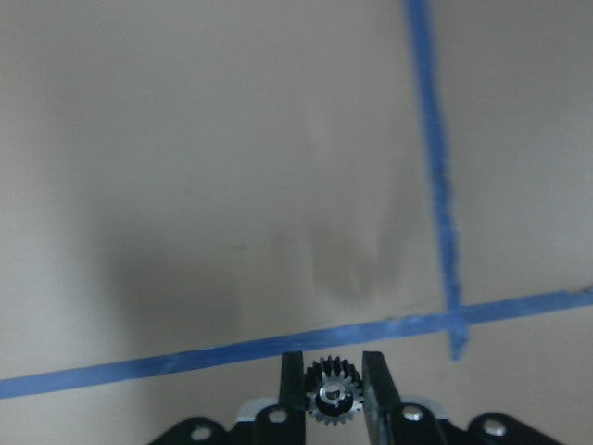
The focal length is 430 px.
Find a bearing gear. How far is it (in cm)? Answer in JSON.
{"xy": [332, 380], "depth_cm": 13.6}
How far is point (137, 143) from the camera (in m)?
0.172
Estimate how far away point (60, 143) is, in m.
0.171
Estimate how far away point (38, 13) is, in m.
0.161
